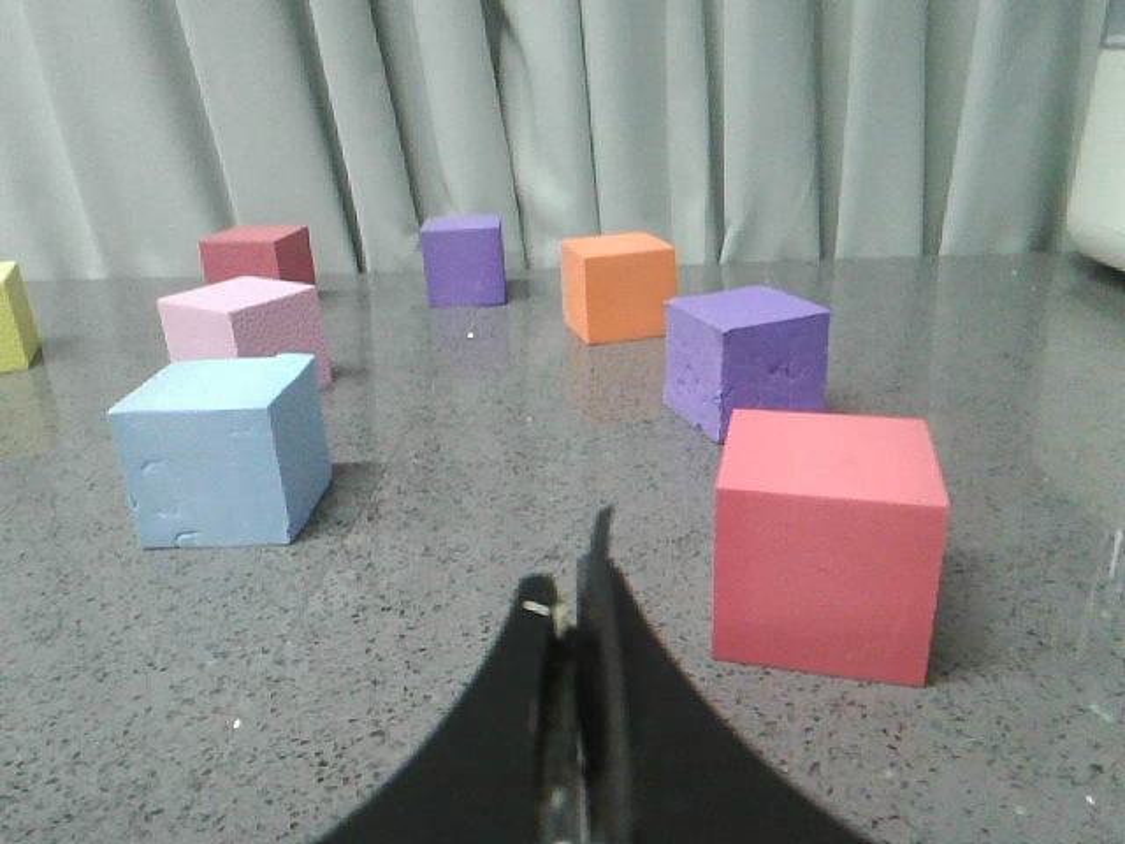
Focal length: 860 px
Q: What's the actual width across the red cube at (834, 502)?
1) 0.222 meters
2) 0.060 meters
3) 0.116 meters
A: 2
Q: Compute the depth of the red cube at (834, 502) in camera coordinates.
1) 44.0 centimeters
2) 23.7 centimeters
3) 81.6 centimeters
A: 2
